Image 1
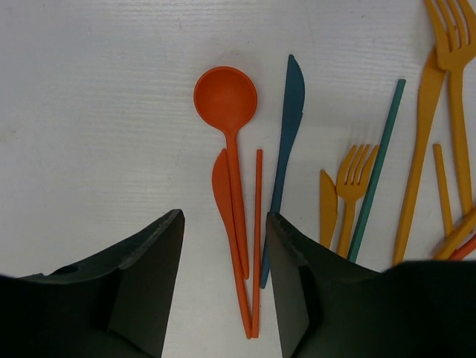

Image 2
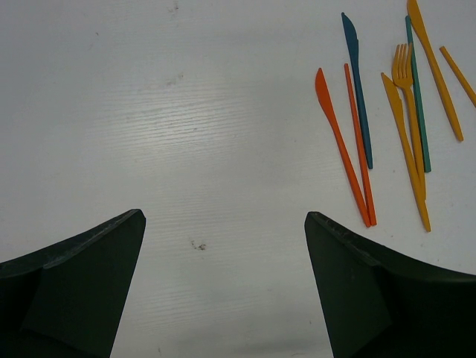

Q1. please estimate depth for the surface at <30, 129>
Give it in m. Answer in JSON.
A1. {"value_m": 0.314}

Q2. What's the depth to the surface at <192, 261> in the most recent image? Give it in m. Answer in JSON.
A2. {"value_m": 0.310}

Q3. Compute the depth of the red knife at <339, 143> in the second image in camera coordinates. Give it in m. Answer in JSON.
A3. {"value_m": 0.323}

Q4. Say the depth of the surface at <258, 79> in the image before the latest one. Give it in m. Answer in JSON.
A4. {"value_m": 0.191}

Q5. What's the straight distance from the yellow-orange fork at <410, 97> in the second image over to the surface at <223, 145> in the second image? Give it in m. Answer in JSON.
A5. {"value_m": 0.222}

